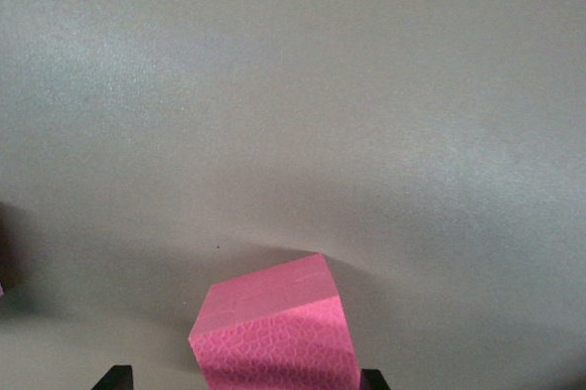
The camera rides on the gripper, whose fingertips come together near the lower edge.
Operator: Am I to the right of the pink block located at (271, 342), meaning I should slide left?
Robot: No.
